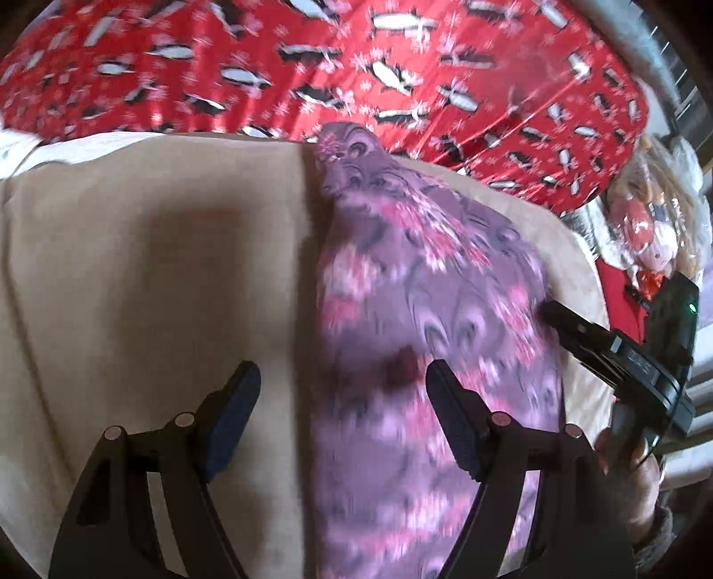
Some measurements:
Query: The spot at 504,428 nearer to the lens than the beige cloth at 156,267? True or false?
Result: true
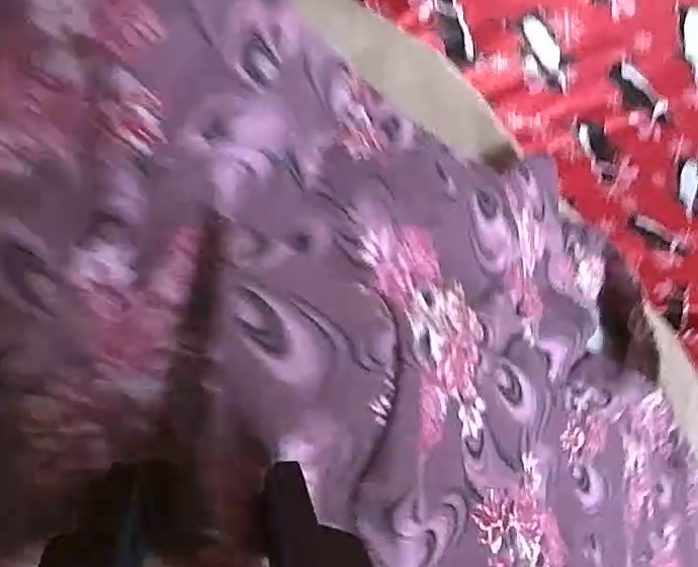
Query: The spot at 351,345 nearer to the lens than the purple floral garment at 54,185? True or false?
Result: false
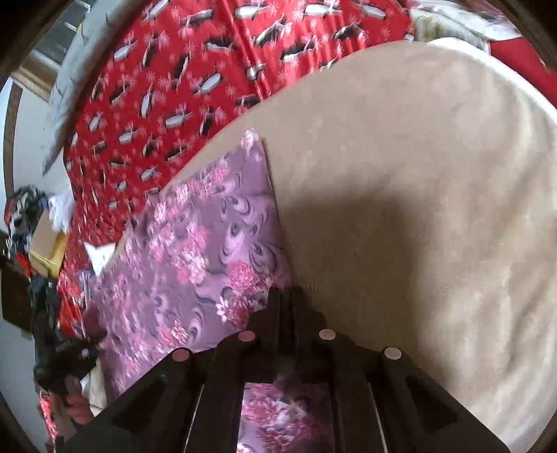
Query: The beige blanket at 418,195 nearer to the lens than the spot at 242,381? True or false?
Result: false
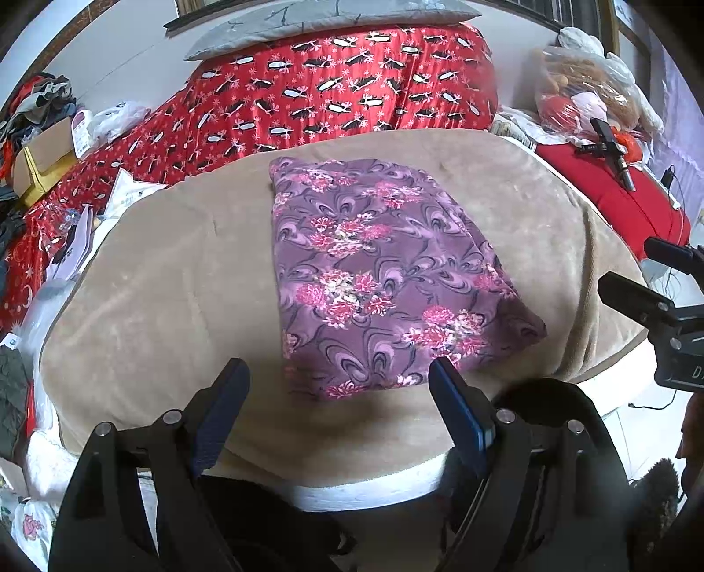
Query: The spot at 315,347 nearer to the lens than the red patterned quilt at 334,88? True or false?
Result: true
